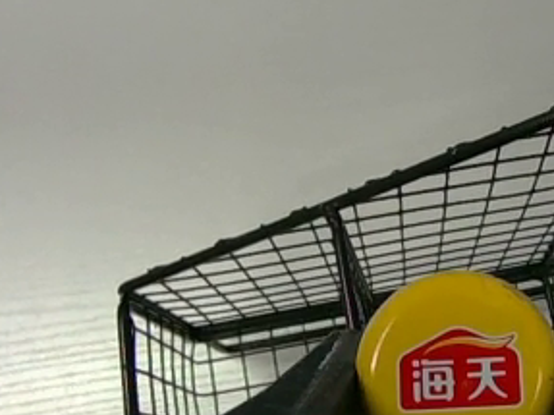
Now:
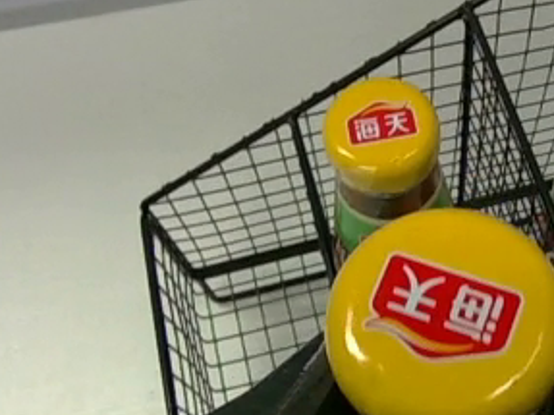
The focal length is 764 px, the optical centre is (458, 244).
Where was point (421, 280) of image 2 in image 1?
moved
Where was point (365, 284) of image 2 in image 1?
moved
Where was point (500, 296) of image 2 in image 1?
moved
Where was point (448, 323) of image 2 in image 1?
moved
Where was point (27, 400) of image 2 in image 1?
out of view
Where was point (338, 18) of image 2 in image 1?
out of view
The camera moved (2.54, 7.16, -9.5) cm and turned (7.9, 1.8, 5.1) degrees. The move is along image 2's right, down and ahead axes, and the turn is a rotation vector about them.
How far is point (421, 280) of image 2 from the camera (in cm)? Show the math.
Same point in image 1: it moved, so can't triangulate
Estimated depth ≈ 10.6 cm
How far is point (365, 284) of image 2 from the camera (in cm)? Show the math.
Same point in image 1: it moved, so can't triangulate
Estimated depth ≈ 10.6 cm
